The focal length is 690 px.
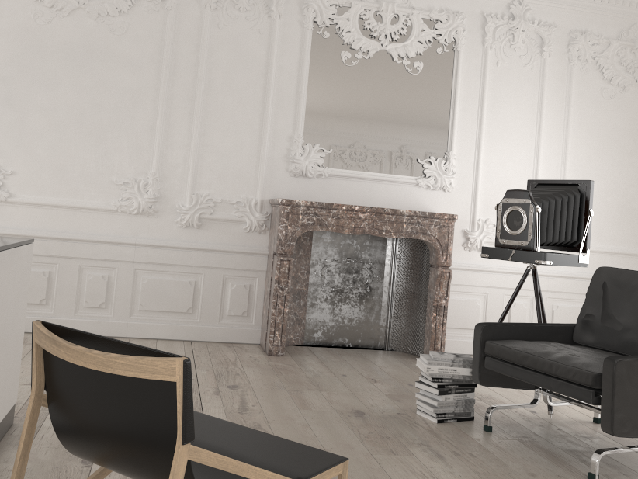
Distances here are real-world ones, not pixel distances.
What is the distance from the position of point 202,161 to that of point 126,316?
142 centimetres

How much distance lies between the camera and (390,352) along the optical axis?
241 inches

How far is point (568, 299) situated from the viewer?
6527mm

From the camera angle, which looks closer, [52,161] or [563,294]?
[52,161]

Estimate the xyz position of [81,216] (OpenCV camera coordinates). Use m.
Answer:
(-1.93, -0.18, 5.56)

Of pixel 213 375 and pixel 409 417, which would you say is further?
pixel 213 375

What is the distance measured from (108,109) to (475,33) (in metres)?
3.35

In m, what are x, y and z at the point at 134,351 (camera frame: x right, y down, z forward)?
(-0.43, 0.26, 1.62)

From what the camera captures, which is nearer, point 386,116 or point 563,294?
point 386,116

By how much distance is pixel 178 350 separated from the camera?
5.38 meters

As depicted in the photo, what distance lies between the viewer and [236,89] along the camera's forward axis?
5.78 m

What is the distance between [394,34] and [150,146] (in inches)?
93.8

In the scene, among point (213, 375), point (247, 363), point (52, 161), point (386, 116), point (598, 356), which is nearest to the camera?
point (598, 356)

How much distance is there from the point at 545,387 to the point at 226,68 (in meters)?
3.66

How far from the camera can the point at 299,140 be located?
5884 millimetres

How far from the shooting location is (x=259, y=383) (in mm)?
4584

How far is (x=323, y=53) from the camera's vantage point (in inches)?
233

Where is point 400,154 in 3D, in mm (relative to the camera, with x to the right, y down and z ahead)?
(727, -759, 6121)

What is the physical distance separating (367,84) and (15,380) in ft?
12.8

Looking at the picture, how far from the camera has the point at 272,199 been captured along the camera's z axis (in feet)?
18.9

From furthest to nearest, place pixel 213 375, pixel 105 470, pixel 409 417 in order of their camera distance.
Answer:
pixel 213 375 > pixel 409 417 > pixel 105 470

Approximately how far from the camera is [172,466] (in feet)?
5.03

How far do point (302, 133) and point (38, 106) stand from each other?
218cm
